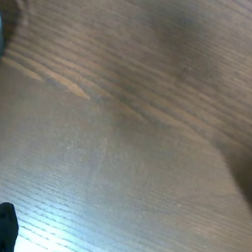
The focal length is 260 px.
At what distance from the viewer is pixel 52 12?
0.34 meters

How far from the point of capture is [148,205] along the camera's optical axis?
12.54 inches

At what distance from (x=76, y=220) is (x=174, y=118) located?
6.78 inches

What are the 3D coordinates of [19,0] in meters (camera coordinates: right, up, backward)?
(-0.137, 0.162, -0.340)

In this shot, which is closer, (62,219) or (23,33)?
(62,219)

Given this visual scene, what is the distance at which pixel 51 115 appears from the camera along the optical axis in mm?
323

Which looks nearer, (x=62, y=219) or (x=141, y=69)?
(x=62, y=219)

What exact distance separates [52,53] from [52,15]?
0.170ft

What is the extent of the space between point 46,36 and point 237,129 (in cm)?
27.6

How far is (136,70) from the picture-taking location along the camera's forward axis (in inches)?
13.39

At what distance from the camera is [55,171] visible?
31.5cm

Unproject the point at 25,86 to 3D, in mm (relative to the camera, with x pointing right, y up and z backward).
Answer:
(-124, 49, -325)

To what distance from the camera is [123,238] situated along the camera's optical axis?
31.1cm

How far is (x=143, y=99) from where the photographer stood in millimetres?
336

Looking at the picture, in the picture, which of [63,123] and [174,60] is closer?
[63,123]

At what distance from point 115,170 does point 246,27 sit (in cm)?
26.9

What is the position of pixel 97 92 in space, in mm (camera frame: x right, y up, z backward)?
(-36, 42, -332)

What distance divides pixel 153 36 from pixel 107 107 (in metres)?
0.11

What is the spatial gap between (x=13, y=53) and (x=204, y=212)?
309 millimetres

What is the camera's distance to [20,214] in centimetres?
30.5

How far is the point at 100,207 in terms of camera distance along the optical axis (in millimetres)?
314
